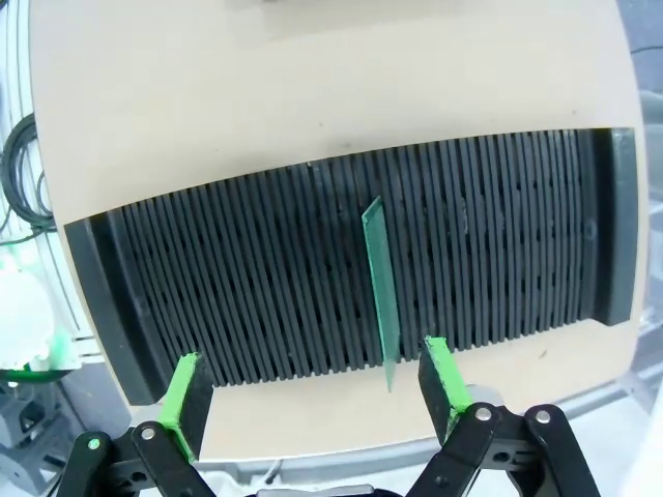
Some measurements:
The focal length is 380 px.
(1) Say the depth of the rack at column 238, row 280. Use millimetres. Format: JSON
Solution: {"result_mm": 293}
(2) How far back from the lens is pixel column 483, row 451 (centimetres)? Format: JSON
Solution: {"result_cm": 8}
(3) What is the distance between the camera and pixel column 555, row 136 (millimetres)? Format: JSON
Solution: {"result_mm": 257}
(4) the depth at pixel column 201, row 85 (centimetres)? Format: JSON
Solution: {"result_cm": 27}
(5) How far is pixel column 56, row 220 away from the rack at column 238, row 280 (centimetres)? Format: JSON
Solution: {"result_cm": 21}
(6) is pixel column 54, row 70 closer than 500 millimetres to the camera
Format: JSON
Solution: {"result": true}
